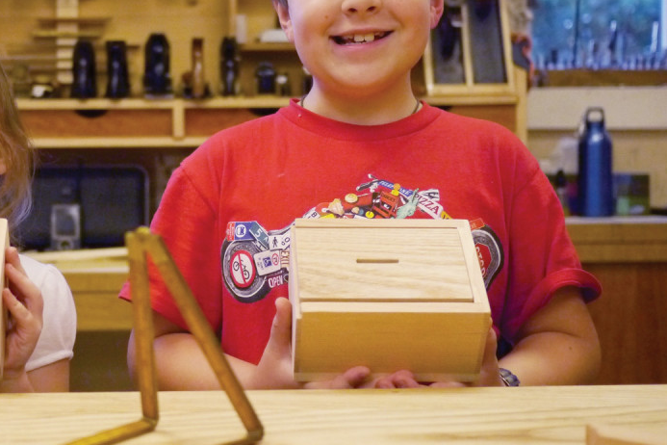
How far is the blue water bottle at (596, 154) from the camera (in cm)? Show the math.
Endpoints: (596, 106), (596, 216)
Actual span: about 36.1 cm
Apparent span = 216 - 106 = 110 px
Focal length: about 960 px
Depth = focal length * actual span / apparent span = 960 * 36.1 / 110 = 315.1 cm
